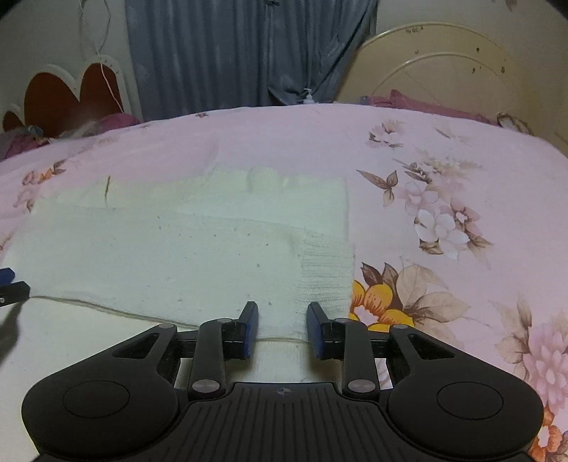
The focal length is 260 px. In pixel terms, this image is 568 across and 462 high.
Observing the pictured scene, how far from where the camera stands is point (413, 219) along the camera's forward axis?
0.755ft

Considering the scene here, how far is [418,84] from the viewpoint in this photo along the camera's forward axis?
1.197m

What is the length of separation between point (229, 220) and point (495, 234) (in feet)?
0.877

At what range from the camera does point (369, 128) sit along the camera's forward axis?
0.359m

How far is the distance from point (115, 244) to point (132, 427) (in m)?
0.207

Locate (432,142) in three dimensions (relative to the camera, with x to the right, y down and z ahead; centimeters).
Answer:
(23.6, -16.0, 33.9)

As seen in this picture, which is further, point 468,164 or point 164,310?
point 468,164

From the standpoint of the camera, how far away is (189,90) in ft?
4.058

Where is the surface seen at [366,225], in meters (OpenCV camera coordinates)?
(0.076, -0.017, 0.225)

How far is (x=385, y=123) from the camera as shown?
37.5 cm

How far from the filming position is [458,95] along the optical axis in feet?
3.894

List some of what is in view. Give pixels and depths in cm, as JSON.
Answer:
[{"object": "bedsheet", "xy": [443, 171], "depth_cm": 28.6}]

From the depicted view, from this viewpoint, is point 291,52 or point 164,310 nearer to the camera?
point 164,310

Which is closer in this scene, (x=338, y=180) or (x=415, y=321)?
(x=415, y=321)

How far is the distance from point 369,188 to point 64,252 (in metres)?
0.321

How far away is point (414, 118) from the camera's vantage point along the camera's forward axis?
40.0cm

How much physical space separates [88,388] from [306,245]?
5.81 inches

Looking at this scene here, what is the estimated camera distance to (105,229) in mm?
217
